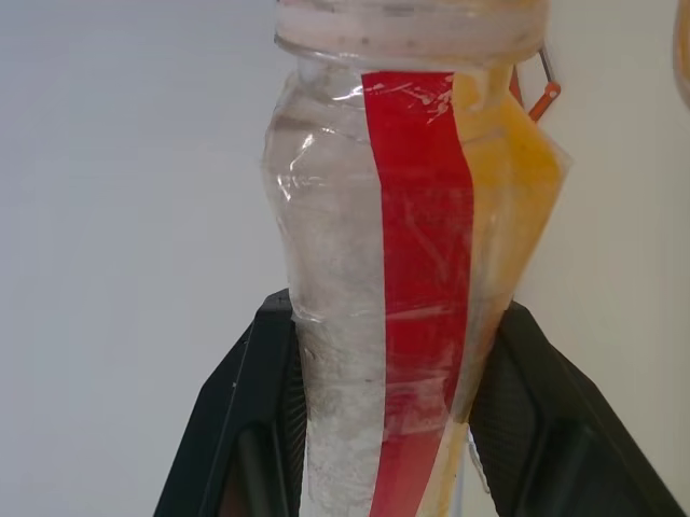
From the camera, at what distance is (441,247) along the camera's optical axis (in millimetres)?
63

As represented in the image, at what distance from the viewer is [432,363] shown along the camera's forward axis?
0.240 ft

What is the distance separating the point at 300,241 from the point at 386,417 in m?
0.039

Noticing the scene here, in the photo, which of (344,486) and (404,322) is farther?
(344,486)

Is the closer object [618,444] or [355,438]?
[618,444]

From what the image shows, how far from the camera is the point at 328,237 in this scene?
6.5cm

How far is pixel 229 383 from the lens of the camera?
0.213ft

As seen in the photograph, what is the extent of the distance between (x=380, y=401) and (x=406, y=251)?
3.1 cm

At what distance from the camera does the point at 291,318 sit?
7.6 cm

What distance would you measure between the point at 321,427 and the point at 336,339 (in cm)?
2.5

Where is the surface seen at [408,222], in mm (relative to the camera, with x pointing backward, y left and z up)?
(-62, -9, 6)

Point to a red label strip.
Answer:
(415, 269)

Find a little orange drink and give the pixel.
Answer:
[516,205]

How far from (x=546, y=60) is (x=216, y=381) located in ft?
1.736

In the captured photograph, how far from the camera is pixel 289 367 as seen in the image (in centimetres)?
6.8

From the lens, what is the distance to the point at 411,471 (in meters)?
0.089

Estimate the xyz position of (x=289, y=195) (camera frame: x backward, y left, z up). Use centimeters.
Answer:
(-6.4, 0.8, 1.0)

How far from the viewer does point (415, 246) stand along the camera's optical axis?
63 mm
